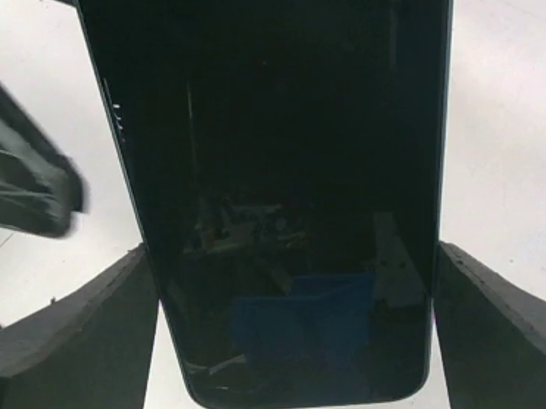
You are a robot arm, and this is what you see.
**Question:** Find the depth of the spot at pixel (423, 46). Answer in centimeters. Format: JSON
**Answer:** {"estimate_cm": 11.0}

**Question:** How far is it from the spot at pixel (156, 400) over to the phone at (271, 111), in centimeters? Format: JSON
**Answer:** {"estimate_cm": 32.0}

**Question:** distance from the spot at pixel (524, 378) to the spot at pixel (16, 190), in centimeters? Format: JSON
**Answer:** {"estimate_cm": 8.5}

**Question:** In this image, which is closer: the phone at (271, 111) or the spot at pixel (156, 400)? Format: JSON
**Answer:** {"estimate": "phone at (271, 111)"}

**Question:** What's the distance to the spot at pixel (156, 78) from the camera position, in centimeters? Format: JSON
**Answer:** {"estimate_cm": 11.6}

**Question:** Estimate the distance between the camera and the spot at pixel (16, 190). Answer in centimeters. Format: JSON
**Answer:** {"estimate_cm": 9.5}

**Question:** What's the range from the camera to the spot at pixel (426, 159), in centimeters? Format: JSON
**Answer:** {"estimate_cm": 12.3}

**Question:** Between the spot at pixel (524, 378) and the spot at pixel (75, 37), what's closest to the camera? Format: JSON
**Answer:** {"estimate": "spot at pixel (524, 378)"}

